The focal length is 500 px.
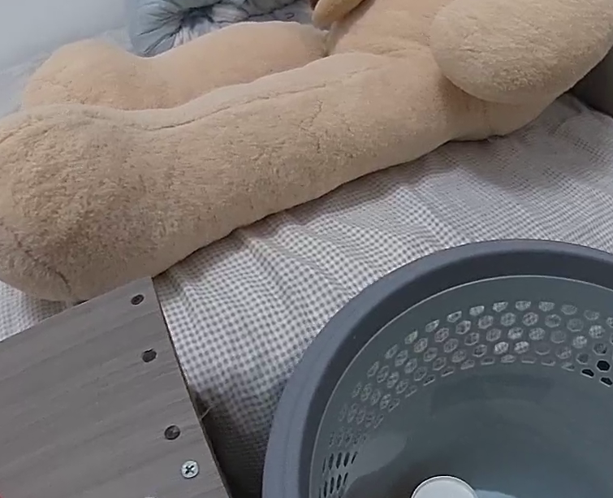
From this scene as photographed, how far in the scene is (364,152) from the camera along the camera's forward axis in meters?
0.494

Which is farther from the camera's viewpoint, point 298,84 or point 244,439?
point 298,84

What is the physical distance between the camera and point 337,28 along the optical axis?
69.3cm

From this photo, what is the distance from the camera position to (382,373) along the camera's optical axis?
250 millimetres

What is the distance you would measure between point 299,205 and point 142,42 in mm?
675

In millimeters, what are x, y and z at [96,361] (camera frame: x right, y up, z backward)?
(-116, -55, -251)

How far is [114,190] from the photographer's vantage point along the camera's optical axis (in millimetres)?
358

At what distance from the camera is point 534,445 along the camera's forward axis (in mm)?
324

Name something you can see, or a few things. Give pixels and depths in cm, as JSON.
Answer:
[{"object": "grey perforated basket", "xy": [532, 279], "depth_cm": 25.7}, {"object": "wooden table", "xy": [61, 409], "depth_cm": 22.8}, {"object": "large teddy bear", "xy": [304, 68], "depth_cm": 52.7}]

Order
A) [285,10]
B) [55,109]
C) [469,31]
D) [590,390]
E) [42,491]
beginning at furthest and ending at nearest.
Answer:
[285,10]
[469,31]
[55,109]
[590,390]
[42,491]

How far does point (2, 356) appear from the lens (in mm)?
260

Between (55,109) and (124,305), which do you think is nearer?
(124,305)

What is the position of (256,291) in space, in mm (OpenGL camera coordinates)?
(-44, -36, -439)

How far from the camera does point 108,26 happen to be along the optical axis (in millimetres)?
1447

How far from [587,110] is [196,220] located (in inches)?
26.30

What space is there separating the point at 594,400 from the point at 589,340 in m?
0.050

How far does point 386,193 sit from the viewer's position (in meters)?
0.536

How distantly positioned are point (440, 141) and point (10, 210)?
44.2cm
